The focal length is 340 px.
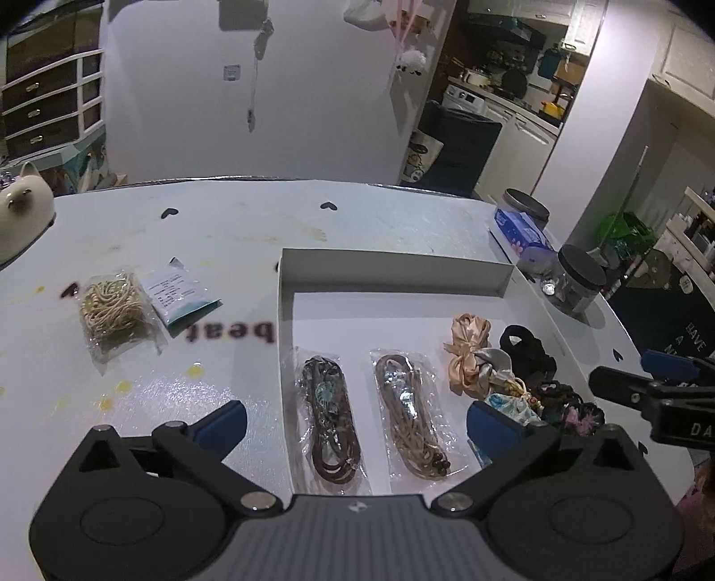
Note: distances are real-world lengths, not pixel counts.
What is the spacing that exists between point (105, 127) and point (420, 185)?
1.28m

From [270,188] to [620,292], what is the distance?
66.92 inches

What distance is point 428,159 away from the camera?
1.22m

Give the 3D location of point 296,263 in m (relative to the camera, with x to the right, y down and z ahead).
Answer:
(-0.066, -0.066, 0.357)

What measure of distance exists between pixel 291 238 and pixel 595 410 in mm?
429

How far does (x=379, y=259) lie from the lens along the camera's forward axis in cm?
37.9

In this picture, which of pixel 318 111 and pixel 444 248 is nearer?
pixel 444 248

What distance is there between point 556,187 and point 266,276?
188.5 cm

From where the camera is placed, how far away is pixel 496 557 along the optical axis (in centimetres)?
4.1

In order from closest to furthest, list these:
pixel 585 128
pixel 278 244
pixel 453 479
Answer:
pixel 453 479
pixel 278 244
pixel 585 128

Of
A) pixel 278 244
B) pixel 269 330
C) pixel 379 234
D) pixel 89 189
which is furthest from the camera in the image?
pixel 89 189

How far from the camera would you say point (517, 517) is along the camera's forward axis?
1.92 inches

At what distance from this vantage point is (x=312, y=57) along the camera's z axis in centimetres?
81.2

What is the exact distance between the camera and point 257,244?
1.381 ft

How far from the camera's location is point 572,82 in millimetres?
1340

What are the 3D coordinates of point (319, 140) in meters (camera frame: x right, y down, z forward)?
(-0.129, -0.649, 1.051)

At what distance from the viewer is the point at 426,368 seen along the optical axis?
1.111 feet

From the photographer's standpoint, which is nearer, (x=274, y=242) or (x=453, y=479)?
(x=453, y=479)

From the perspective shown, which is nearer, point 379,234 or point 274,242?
point 274,242

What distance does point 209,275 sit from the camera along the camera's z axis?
0.37m

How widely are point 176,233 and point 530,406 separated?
0.48 m

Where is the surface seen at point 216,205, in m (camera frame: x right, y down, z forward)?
(-0.218, -0.185, 0.468)

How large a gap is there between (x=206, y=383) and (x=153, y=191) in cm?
40.1
